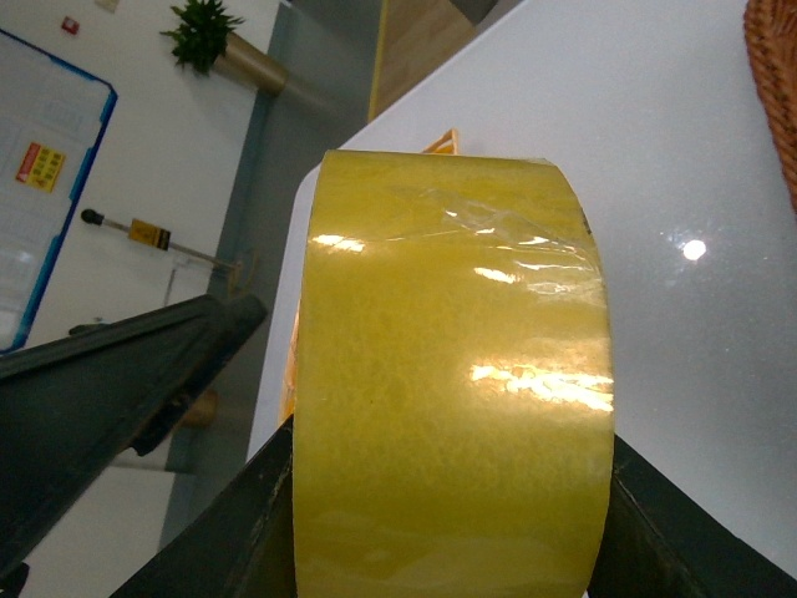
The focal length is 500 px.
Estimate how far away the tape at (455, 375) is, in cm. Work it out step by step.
Actual size ≈ 4.6 cm
Edges: (293, 374), (612, 374)
Size in pixels = 612 - 293 = 319 px
Depth = focal length × actual size / size in pixels = 500 × 4.6 / 319 = 7.2 cm
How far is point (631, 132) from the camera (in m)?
0.42
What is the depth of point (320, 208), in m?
0.08
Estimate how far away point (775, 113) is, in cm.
27.0
